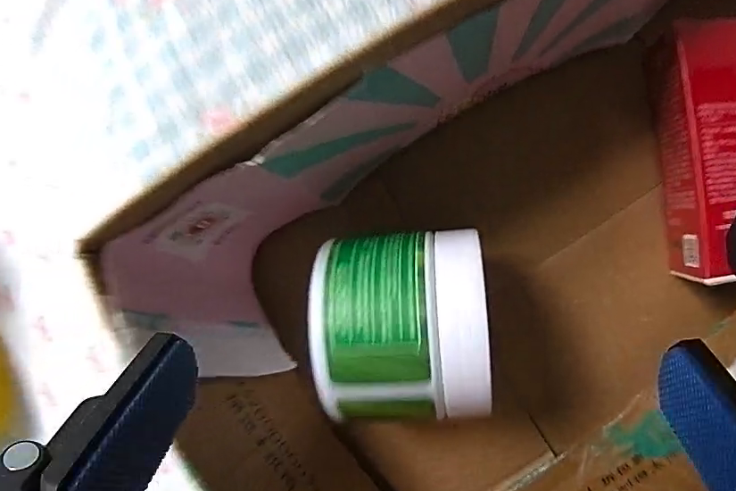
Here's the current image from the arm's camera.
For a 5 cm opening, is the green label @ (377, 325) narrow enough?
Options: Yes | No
Yes
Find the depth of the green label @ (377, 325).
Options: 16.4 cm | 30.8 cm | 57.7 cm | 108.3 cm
16.4 cm
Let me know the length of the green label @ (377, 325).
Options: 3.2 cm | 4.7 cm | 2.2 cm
4.7 cm
